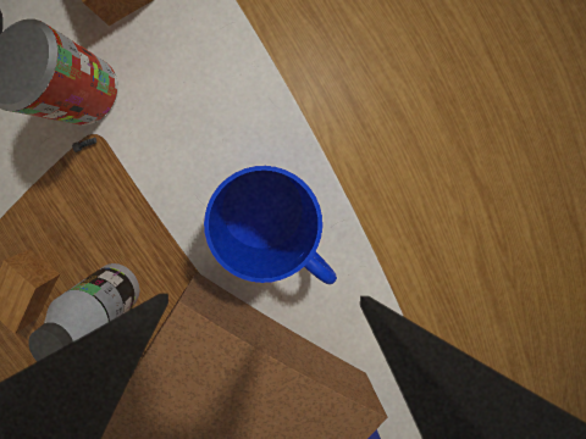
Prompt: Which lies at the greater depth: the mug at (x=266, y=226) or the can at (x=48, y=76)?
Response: The mug is the more distant one.

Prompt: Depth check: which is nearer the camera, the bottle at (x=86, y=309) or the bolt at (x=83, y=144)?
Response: That's the bottle.

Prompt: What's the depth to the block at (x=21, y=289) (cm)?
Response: It's 27.6 cm away.

